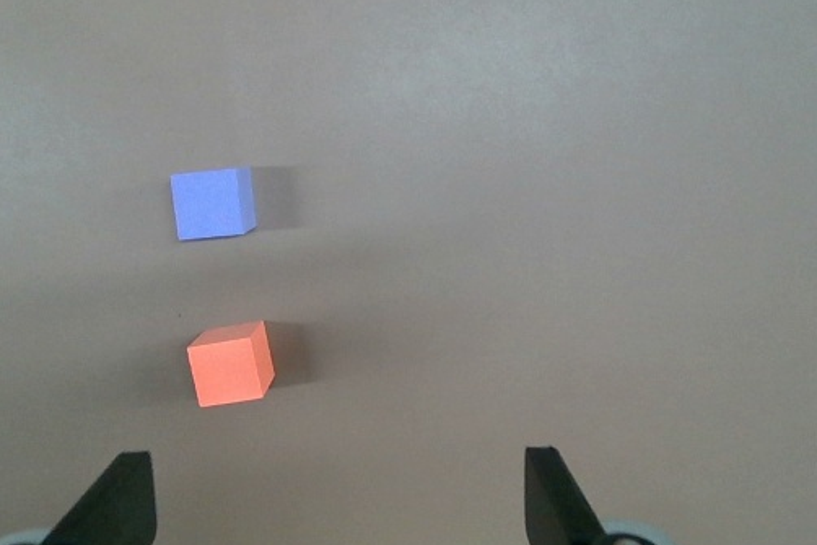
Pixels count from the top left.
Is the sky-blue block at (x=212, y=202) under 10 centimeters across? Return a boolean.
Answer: true
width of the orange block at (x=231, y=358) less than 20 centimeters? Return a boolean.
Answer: true
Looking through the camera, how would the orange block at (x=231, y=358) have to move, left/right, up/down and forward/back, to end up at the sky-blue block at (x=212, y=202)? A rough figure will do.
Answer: 1 centimeter left / 15 centimeters up / 2 centimeters back
